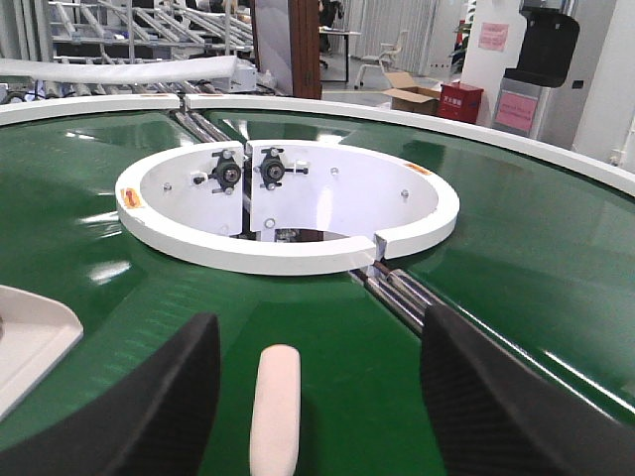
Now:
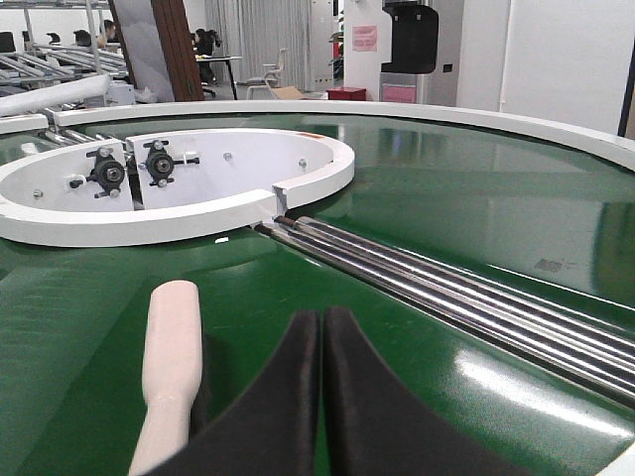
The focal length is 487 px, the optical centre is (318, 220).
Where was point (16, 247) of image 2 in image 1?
[150, 251]
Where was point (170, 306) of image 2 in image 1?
[276, 378]
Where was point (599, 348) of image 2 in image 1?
out of view
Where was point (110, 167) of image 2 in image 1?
[230, 168]
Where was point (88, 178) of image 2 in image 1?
[210, 176]
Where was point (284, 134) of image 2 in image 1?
[392, 162]
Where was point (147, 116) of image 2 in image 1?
[266, 108]
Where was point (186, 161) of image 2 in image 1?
[295, 169]
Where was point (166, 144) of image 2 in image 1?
[281, 151]
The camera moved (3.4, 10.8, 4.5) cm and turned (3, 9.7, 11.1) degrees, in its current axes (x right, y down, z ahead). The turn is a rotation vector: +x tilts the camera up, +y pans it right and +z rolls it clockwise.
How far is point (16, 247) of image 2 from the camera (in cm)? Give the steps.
In image 1: (150, 251)
Lens distortion: small
Without the rotation = (150, 251) rotated by (-3, -9.7, -11.1) degrees = (63, 323)
Parallax in y = 323 - 247 = 76 px
Pixels from centre = 323 - 220 = 103 px
Depth = (focal length * move down - pixels from centre * move ahead) / parallax = (487 * 10.8 - 103 * 4.5) / 76 = (5259.6 - 463.5) / 76 = 4796.1 / 76 = 63.1 cm
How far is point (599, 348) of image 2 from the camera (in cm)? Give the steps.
In image 1: out of view, so can't triangulate
Estimated depth ≈ 41.0 cm
